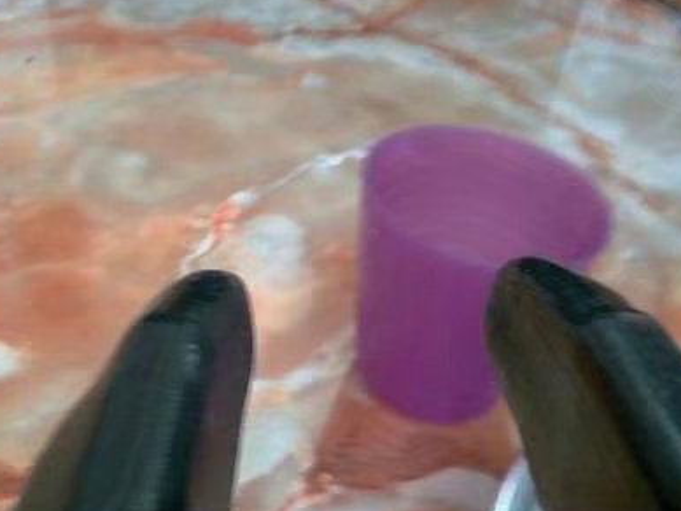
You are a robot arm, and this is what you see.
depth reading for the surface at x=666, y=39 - 60.1 centimeters.
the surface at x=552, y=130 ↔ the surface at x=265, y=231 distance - 20.7 centimeters.
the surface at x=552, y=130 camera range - 42.6 centimeters.
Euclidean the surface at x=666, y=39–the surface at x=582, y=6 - 8.4 centimeters.
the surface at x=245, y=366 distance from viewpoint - 10.3 centimeters.
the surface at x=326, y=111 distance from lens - 40.9 centimeters.
